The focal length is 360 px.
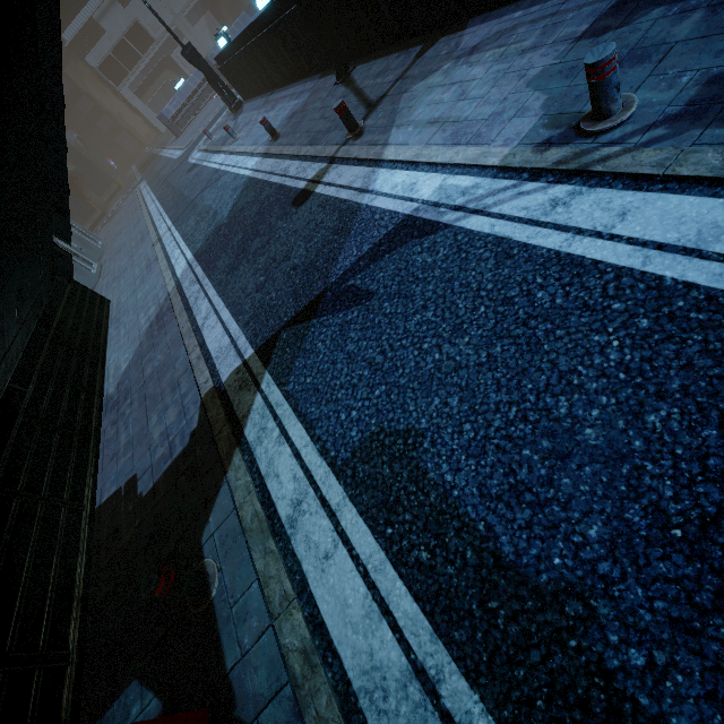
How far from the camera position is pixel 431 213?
14.5ft

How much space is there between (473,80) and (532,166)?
8.97 feet

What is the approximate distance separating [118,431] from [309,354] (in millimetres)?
4819

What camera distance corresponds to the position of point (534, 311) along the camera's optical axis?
9.63ft

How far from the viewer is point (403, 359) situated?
3529mm

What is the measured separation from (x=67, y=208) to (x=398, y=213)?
380 centimetres

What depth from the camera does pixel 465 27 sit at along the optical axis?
6.51 metres

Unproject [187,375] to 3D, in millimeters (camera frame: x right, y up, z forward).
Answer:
(-3010, -224, 6234)

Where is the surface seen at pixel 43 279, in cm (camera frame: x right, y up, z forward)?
(-307, 79, 349)

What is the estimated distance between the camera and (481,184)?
414cm

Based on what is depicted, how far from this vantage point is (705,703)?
1.55 meters

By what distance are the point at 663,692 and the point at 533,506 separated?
3.00 ft

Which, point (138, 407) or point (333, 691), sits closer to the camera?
point (333, 691)

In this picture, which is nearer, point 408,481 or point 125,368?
point 408,481

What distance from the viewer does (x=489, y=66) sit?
17.5ft

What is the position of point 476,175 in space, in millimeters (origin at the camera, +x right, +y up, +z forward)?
(1360, 2205, 4289)

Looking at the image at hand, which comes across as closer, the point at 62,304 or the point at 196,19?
the point at 62,304

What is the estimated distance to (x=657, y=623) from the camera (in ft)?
5.70

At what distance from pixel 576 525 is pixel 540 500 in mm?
226

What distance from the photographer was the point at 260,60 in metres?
13.7

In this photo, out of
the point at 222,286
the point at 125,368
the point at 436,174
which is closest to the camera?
the point at 436,174

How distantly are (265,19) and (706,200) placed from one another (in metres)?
14.4

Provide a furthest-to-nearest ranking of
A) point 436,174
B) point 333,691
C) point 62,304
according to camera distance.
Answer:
1. point 436,174
2. point 62,304
3. point 333,691
